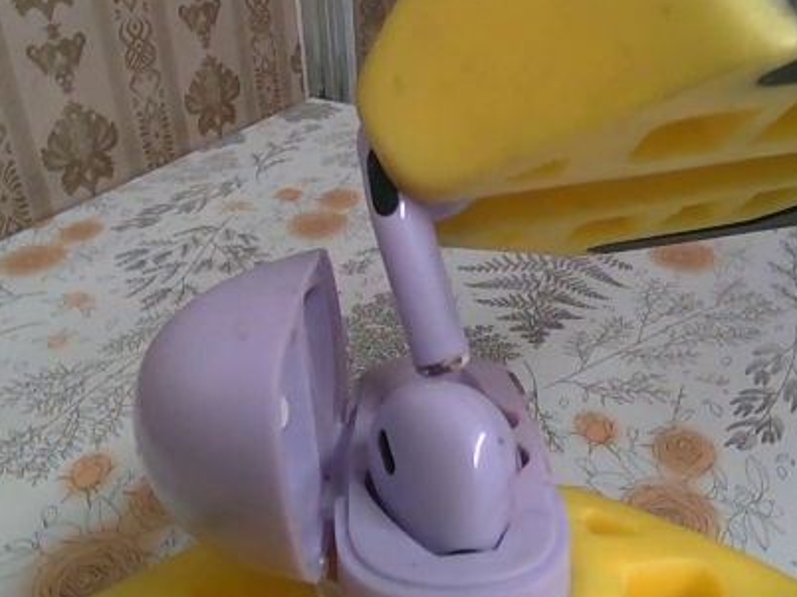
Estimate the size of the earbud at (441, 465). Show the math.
Physical size ≈ 1.4 cm
Edge pixels: (430, 551), (452, 382)
Size in pixels = sqrt((452 - 430)^2 + (551 - 382)^2) = 170 px
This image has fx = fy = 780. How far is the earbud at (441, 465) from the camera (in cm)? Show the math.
Distance = focal length * physical size / size in pixels = 780 * 1.4 / 170 = 6.4 cm
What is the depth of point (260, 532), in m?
0.06
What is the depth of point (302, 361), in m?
0.07
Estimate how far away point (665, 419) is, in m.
0.35
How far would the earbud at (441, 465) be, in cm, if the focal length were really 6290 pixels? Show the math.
Distance = focal length * physical size / size in pixels = 6290 * 1.4 / 170 = 51.8 cm
